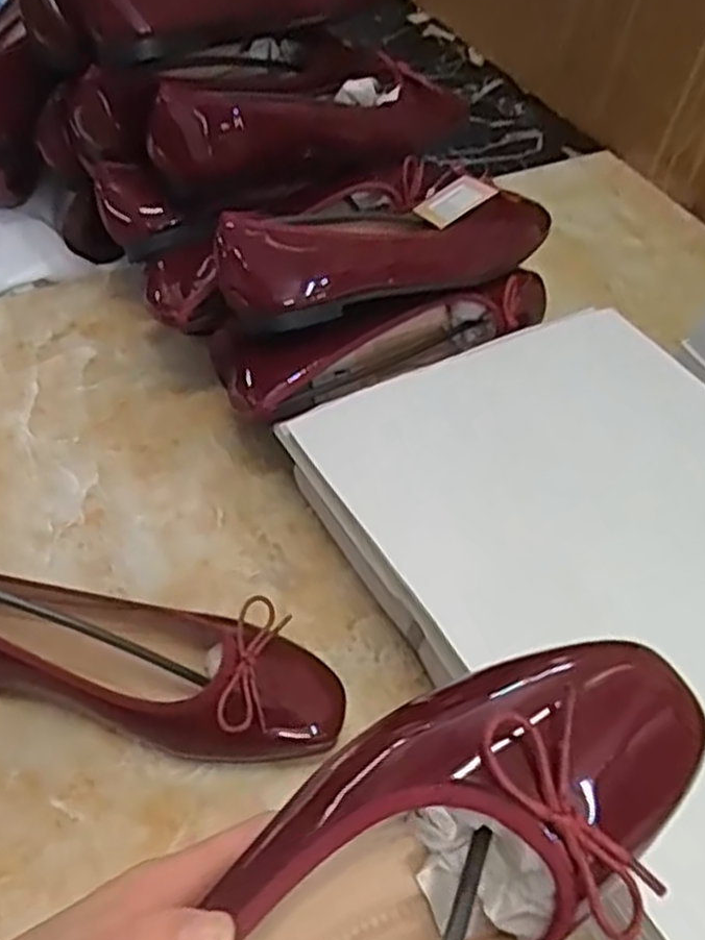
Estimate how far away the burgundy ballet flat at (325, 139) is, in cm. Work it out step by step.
Edge pixels: (146, 144), (465, 117)
Real size ~ 22.2 cm
Apparent size = sqrt((465 - 146)**2 + (144 - 117)**2) = 320 px
Focal length ~ 820 px
Depth = focal length * real size / apparent size = 820 * 22.2 / 320 = 56.9 cm
